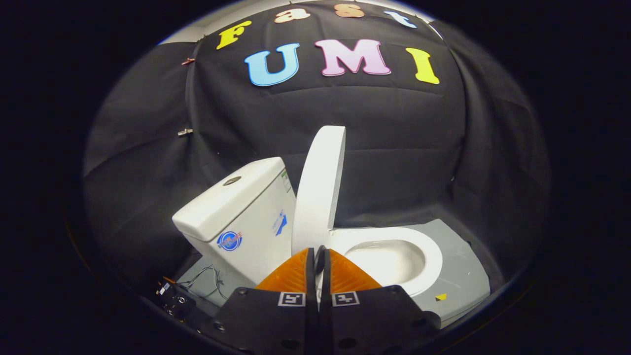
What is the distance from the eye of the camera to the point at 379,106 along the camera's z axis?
0.660 meters

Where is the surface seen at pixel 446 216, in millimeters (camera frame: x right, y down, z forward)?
(888, 260, 865)

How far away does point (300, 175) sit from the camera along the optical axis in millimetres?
950

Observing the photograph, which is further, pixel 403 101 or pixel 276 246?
pixel 403 101

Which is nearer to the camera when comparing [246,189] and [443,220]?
[246,189]

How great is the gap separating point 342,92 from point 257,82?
45.7 cm

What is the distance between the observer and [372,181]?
35.27 inches

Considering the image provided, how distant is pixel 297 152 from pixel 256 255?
0.667 meters

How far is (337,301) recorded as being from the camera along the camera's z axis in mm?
61

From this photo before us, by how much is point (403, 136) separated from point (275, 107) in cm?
68.1

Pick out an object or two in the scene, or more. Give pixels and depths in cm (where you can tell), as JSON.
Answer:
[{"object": "tank", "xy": [241, 217], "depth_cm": 30.4}, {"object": "lid", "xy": [320, 192]}, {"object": "bowl", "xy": [394, 256]}]

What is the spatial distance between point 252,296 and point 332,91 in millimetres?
829

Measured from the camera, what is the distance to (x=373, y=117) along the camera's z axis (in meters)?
0.695

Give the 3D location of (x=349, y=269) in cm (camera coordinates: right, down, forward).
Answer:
(2.1, 7.2, 10.2)

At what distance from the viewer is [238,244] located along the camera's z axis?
0.285 metres

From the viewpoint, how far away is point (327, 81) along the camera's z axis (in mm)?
626

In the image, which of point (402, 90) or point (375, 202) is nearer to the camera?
point (402, 90)

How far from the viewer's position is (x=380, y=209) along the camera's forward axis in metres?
1.004
